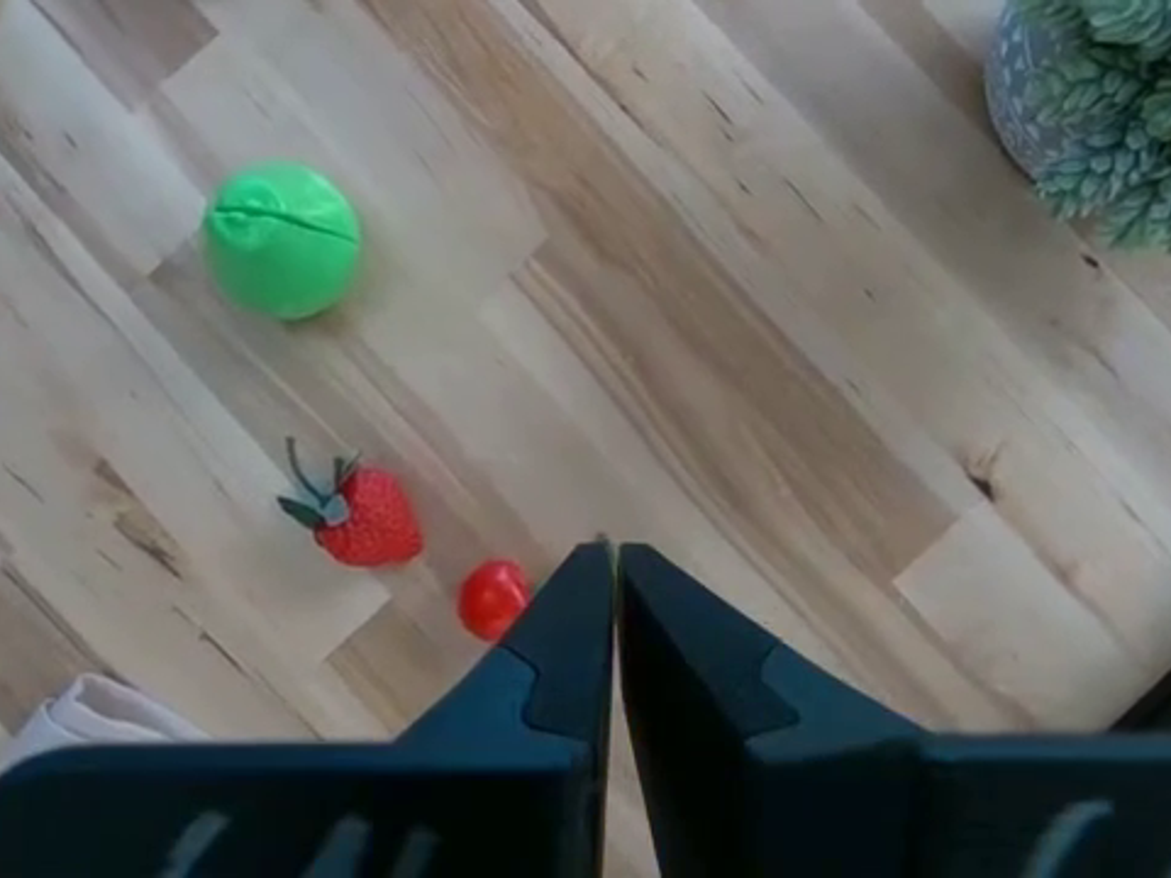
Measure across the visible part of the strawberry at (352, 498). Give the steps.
Actual size: about 3.2 cm
Opposite edges: (334, 560), (363, 464)
Apparent size = sqrt((363 - 334)^2 + (560 - 464)^2) = 100 px
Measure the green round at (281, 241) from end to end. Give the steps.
Actual size: about 4.6 cm
Opposite edges: (281, 164), (281, 318)
Apparent size = 318 - 164 = 154 px
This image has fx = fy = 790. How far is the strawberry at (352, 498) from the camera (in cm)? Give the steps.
Depth = focal length * actual size / apparent size = 790 * 3.2 / 100 = 25.3 cm
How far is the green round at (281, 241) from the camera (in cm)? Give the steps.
Depth = focal length * actual size / apparent size = 790 * 4.6 / 154 = 23.6 cm
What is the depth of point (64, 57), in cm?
28.3
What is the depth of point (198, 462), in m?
0.277
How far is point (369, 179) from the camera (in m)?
0.281
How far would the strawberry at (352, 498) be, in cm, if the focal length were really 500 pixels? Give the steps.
Depth = focal length * actual size / apparent size = 500 * 3.2 / 100 = 16.0 cm
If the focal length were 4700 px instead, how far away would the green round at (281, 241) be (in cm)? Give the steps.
Depth = focal length * actual size / apparent size = 4700 * 4.6 / 154 = 140.4 cm
